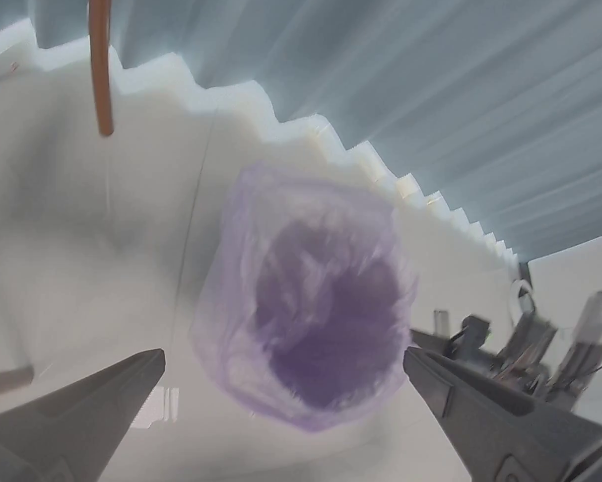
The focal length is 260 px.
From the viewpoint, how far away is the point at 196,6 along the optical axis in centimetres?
34.1

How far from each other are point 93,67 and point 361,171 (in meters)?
0.684

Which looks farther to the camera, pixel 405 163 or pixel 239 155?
pixel 405 163

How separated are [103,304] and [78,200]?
0.173 metres

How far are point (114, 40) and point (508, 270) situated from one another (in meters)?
2.100

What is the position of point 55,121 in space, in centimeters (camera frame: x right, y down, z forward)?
(-44.2, -21.5, 31.4)

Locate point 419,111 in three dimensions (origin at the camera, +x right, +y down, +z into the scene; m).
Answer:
(0.310, -0.328, 0.591)

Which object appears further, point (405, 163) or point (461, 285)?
point (461, 285)

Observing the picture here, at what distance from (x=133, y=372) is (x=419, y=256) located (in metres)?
0.852

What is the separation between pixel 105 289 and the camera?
321 millimetres

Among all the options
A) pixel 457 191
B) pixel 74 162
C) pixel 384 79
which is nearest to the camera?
pixel 74 162

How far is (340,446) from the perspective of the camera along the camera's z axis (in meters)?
0.464

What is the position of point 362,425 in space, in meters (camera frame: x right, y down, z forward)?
(0.145, 0.419, 0.512)

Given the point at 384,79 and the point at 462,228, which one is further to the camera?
the point at 462,228

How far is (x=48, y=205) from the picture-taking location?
0.291m

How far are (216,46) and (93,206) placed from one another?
1.167 ft

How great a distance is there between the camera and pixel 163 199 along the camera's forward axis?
1.335 feet

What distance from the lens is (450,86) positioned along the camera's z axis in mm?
507

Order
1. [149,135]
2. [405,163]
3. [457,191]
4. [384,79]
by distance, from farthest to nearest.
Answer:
1. [457,191]
2. [405,163]
3. [384,79]
4. [149,135]

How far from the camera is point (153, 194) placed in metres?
0.398

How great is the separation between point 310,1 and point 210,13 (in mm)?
181

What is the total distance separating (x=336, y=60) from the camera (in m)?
0.419

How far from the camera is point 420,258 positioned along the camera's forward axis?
31.42 inches
